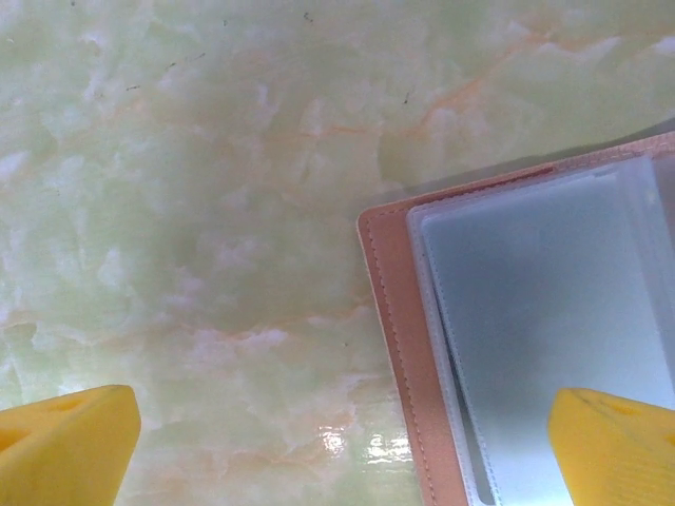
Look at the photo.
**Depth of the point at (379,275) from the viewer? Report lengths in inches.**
about 5.3 inches

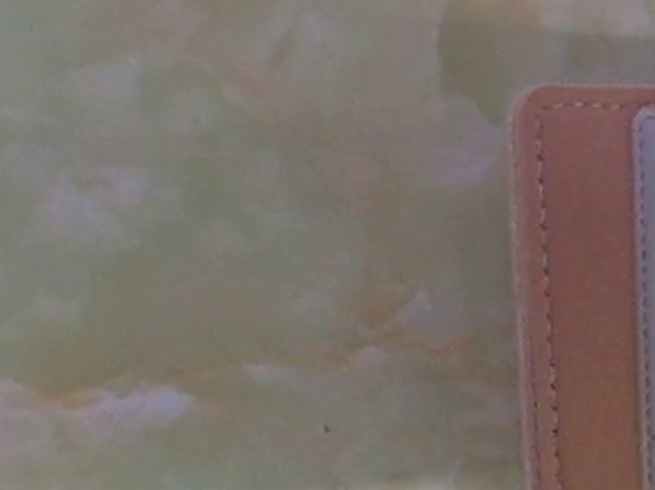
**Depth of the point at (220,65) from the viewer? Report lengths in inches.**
about 5.2 inches

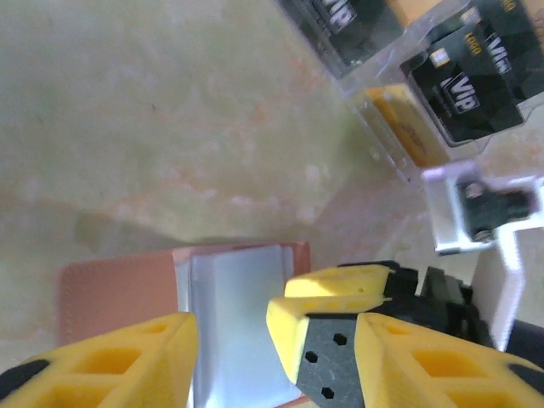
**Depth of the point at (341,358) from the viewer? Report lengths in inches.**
about 5.7 inches

